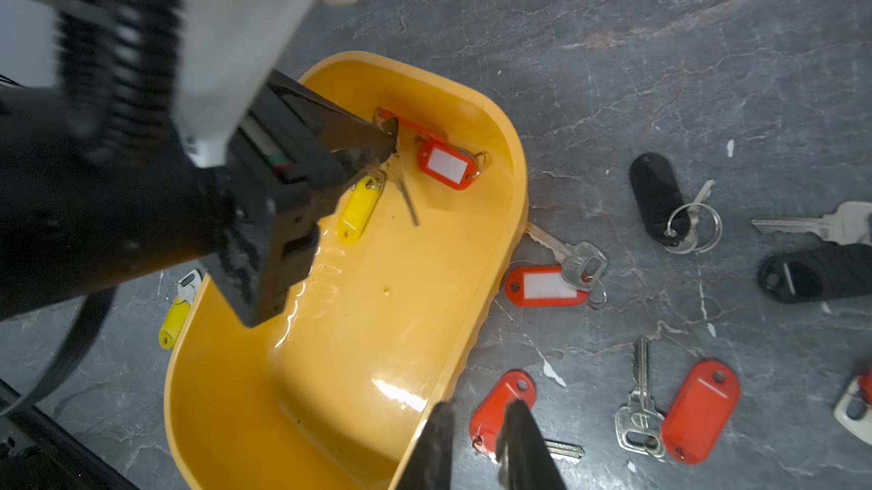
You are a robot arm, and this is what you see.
Moving left or right — which one takes the gripper away from the labelled red tag at (x=448, y=162)? right
Is the straight-line separation between the box at (x=328, y=386) and the gripper's fingertips at most 8.3 cm? Write 1 for yes and 0 for no. 0
Estimate from the photo: is the yellow tag at (x=360, y=208) within 40 cm of the gripper's fingertips in a straight line? Write 1 for yes and 0 for no. 1
If you start at the box at (x=328, y=386) and move toward the keys at (x=412, y=211) in the picture, do you go down or up? up
Is the claw right of the keys at (x=412, y=211)? Write 1 for yes and 0 for no. 1
Will the fingertips go beyond the labelled red tag at (x=448, y=162) if the gripper is pushed forward 20 cm? Write 1 for yes and 0 for no. 1
